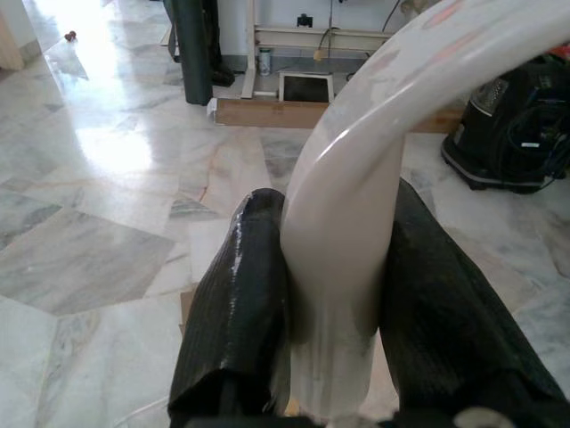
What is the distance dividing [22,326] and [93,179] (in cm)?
53.4

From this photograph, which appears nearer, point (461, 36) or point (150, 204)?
point (461, 36)

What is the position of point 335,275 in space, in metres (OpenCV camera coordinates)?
(0.009, 0.012, 0.064)

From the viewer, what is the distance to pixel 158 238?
3.340 feet

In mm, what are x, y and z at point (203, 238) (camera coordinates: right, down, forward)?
(-234, 86, 1028)

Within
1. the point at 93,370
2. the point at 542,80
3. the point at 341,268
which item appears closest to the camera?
the point at 341,268

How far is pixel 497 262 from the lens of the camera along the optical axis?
3.317ft

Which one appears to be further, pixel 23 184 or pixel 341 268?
pixel 23 184

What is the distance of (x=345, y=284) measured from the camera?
0.065 metres

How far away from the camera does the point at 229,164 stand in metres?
1.302

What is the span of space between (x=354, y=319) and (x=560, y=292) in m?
1.140

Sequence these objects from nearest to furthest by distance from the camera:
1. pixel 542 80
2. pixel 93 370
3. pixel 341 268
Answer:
pixel 341 268 → pixel 93 370 → pixel 542 80

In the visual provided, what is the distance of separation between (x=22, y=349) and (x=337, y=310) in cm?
95.4

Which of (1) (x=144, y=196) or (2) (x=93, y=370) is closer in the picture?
(2) (x=93, y=370)

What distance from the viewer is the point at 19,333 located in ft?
2.623

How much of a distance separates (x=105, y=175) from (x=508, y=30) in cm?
131.9

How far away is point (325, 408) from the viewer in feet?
0.305

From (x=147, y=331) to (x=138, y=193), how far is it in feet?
1.635

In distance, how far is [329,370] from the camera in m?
0.084

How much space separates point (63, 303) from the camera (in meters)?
0.853

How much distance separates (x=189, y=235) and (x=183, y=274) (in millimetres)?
137

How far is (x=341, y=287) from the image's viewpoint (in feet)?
0.216

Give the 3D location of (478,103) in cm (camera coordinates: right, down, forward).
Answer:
(66.5, -35.9, 123.3)
